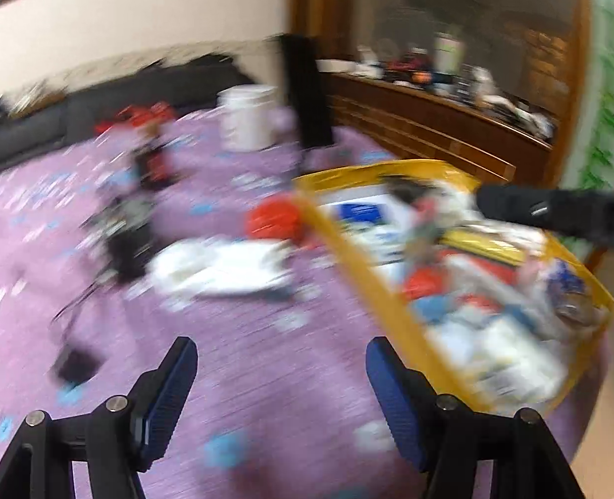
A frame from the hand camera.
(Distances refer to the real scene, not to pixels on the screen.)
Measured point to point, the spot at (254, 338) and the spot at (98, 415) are 15.0 centimeters apart.
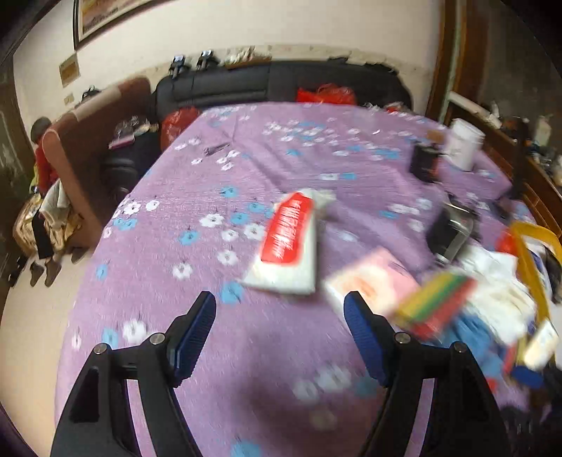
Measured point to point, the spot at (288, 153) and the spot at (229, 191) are 13.7 centimeters apart.
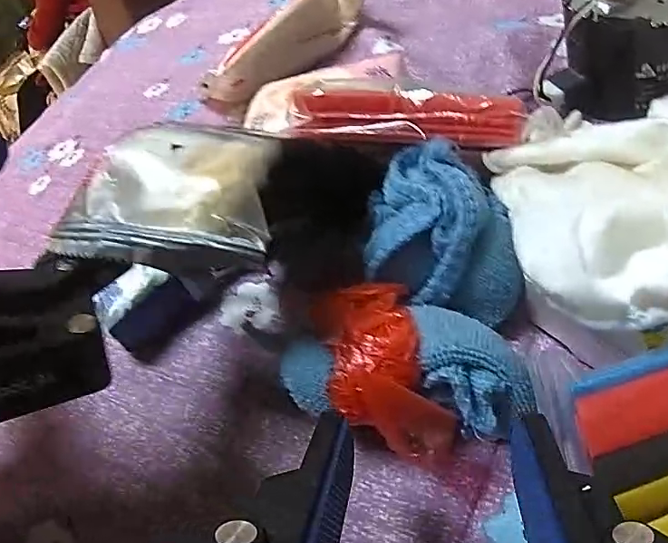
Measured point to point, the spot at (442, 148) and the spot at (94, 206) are 10.5 centimeters apart.
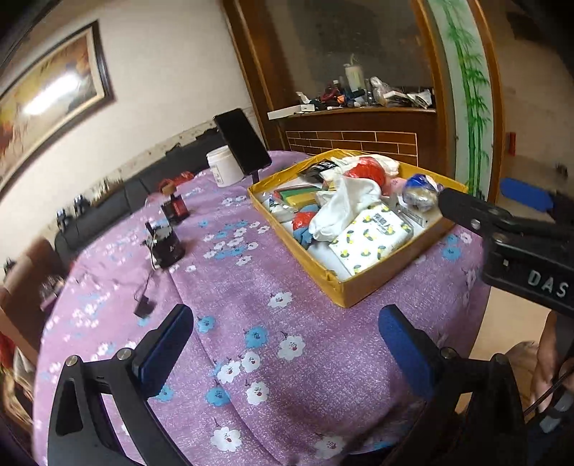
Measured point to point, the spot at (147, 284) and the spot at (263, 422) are 29.9 centimeters apart.
